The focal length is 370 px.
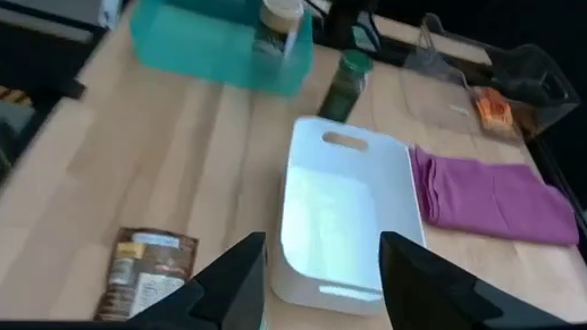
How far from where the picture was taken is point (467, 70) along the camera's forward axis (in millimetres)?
763

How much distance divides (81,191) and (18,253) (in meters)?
0.08

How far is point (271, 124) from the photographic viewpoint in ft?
1.69

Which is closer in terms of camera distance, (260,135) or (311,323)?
(311,323)

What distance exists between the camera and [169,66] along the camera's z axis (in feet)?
1.70

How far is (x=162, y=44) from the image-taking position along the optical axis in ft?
1.62

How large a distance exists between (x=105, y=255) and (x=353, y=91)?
1.147 feet

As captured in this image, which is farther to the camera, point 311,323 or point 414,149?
point 414,149

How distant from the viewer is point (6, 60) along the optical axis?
149.9 cm

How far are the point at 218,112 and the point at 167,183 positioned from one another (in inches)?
5.40

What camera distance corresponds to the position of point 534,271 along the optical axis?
476 millimetres

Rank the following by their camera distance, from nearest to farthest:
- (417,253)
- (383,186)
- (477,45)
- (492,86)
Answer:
(417,253)
(383,186)
(492,86)
(477,45)

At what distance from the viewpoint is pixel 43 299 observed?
29.7 centimetres

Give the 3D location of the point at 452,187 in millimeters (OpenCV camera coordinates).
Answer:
(219, 32, 511)

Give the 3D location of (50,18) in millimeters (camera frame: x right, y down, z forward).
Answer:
(-1187, -714, 1788)

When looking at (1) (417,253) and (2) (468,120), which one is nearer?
(1) (417,253)

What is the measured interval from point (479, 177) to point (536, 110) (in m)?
0.18

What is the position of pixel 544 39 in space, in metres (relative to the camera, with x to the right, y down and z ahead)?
(0.873, -0.438, 1.313)

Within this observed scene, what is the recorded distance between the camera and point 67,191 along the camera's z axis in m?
0.37

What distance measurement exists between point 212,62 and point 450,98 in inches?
16.67

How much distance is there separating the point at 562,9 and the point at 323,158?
1.25 meters

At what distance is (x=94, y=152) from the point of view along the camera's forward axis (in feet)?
1.33

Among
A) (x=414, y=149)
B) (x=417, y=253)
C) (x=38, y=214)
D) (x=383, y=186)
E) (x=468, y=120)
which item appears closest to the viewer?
(x=417, y=253)
